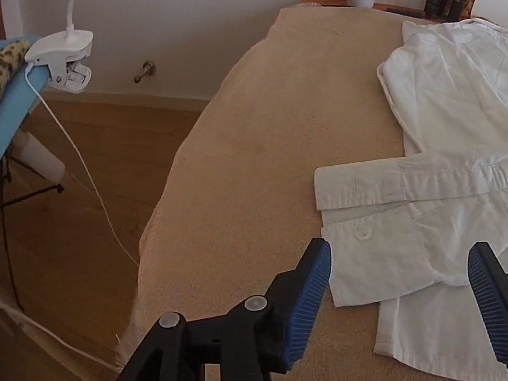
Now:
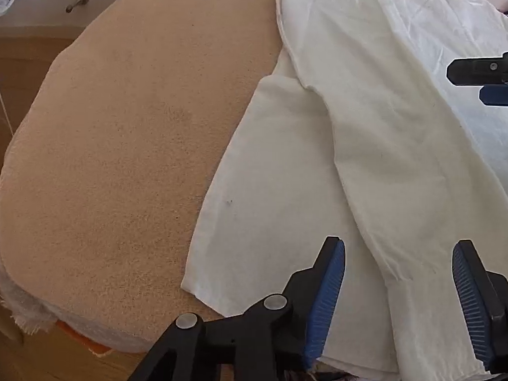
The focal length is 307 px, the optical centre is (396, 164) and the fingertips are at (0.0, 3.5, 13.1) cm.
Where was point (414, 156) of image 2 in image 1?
out of view
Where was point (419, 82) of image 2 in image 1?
out of view
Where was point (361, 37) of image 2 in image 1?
[464, 118]
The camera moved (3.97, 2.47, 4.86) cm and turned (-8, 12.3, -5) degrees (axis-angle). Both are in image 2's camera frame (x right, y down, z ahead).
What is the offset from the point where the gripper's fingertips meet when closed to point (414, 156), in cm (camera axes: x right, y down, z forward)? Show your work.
Same point in image 1: out of view, so can't triangulate
Depth by eye: about 18.6 cm
Right of the camera = (x - centre x) * depth / focal length = (414 - 396) * 18.6 / 307 = 1.1 cm
Down from the camera = (y - centre y) * depth / focal length = (156 - 164) * 18.6 / 307 = -0.5 cm
Offset = (right, down, depth) - fingertips = (1.1, -0.5, 18.6) - (0.0, 3.5, 13.1) = (1.1, -4.0, 5.5) cm
Would closing now pinch that exact spot? no
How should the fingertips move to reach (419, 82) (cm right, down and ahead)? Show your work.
Same point in image 1: out of view, so can't triangulate
Depth by eye: about 22.3 cm
Right of the camera: about 1.8 cm
Down from the camera: about -6.1 cm
Offset = (right, down, depth) - fingertips = (1.8, -6.1, 22.3) - (0.0, 3.5, 13.1) = (1.8, -9.6, 9.2) cm
Would closing now pinch that exact spot? no
